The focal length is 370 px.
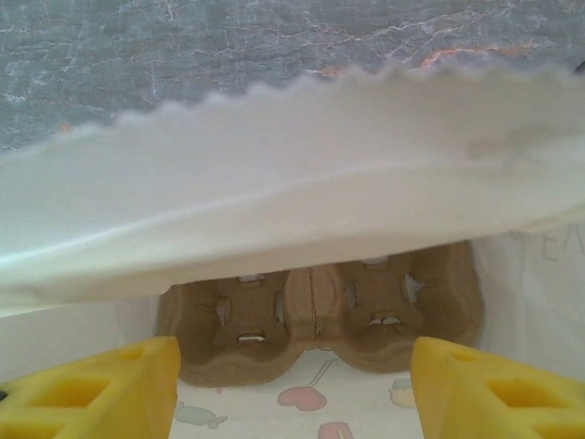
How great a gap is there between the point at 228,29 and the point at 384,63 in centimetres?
13.4

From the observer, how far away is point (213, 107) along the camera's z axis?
308mm

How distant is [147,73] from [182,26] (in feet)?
0.167

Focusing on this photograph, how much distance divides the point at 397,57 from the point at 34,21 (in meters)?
0.324

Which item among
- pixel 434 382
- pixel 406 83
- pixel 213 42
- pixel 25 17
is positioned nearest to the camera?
pixel 434 382

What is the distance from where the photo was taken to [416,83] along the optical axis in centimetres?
28.9

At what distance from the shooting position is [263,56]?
305mm

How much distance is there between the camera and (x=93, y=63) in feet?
1.060

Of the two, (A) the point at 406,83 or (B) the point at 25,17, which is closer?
(A) the point at 406,83

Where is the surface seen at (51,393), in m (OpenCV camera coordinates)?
(-0.045, 0.032, 0.068)

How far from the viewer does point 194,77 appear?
1.023 ft

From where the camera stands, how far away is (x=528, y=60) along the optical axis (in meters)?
0.281

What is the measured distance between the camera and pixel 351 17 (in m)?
0.297

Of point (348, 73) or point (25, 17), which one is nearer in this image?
point (348, 73)

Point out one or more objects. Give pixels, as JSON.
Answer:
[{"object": "white paper bag", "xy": [274, 182]}]

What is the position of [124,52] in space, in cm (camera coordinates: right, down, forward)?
(-14.7, -14.7, 32.0)

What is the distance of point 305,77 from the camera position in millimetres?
301

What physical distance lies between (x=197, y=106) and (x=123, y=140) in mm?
70
